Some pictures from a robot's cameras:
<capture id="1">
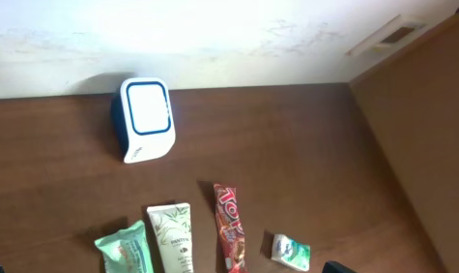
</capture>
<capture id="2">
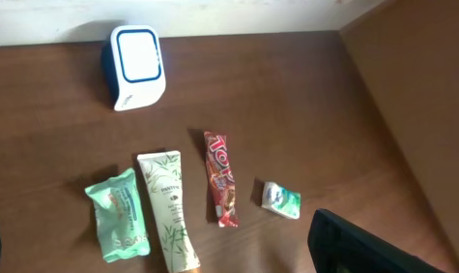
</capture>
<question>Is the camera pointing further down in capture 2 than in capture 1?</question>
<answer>yes</answer>
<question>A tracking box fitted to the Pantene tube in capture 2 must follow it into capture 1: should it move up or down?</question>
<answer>down</answer>
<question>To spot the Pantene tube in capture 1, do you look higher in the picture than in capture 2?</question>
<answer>no</answer>
